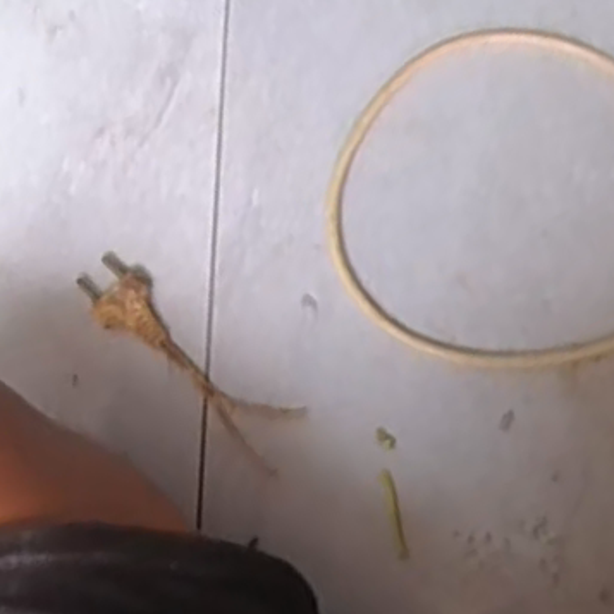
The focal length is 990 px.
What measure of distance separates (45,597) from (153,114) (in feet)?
1.012

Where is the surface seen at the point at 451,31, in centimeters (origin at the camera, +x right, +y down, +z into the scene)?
(8.6, -16.4, 58.6)

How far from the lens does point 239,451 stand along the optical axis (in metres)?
0.522

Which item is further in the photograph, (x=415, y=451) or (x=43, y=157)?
(x=43, y=157)

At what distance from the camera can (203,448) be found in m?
0.522

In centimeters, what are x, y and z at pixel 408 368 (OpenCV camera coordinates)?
(5.4, 3.3, 52.8)

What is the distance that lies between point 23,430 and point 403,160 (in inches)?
10.44

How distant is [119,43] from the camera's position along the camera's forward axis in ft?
1.926

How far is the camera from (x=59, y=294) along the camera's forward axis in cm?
54.7

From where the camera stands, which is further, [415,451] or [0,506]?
[415,451]

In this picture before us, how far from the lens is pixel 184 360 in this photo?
53.4 centimetres

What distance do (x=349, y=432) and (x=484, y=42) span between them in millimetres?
243

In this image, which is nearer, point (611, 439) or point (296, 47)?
point (611, 439)

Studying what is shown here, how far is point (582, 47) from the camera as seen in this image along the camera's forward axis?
57.3cm

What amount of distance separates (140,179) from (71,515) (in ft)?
0.784

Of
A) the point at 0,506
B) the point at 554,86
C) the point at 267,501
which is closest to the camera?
the point at 0,506

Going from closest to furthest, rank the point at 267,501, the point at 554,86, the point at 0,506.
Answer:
1. the point at 0,506
2. the point at 267,501
3. the point at 554,86

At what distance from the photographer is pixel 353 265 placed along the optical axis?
543 mm

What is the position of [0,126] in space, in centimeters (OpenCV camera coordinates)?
(-17.7, -10.5, 57.7)

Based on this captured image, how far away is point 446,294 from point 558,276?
63mm

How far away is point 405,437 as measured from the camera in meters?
0.520

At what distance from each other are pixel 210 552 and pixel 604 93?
13.65 inches

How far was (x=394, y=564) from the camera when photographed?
50.4cm
